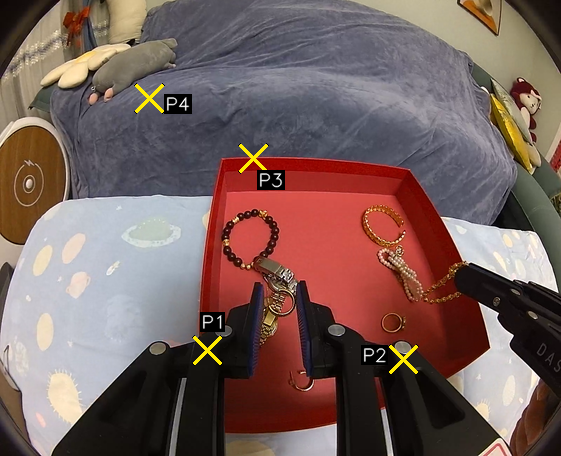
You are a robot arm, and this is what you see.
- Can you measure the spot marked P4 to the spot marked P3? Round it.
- The 3D distance between the spot marked P4 and the spot marked P3 comes to 62 centimeters.
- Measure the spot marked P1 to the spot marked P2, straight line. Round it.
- In the real scene, the spot marked P1 and the spot marked P2 are separated by 7 centimeters, point to point.
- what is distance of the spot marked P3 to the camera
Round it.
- The distance from the camera to the spot marked P3 comes out to 22 centimeters.
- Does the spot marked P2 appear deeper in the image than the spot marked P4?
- no
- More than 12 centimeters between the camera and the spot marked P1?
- no
